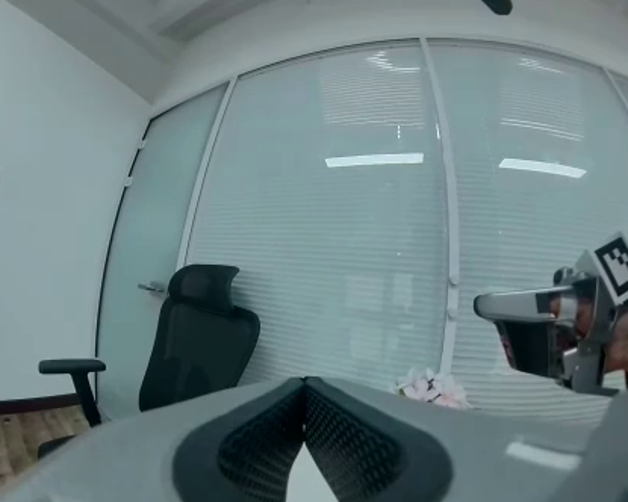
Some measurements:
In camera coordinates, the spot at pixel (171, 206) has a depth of 1.121 metres.
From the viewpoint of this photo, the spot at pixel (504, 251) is 0.608 metres away.
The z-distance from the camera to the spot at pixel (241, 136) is 1.066 metres.
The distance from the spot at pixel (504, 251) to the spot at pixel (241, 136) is 1.206 metres.
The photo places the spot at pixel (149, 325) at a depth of 0.995 metres.
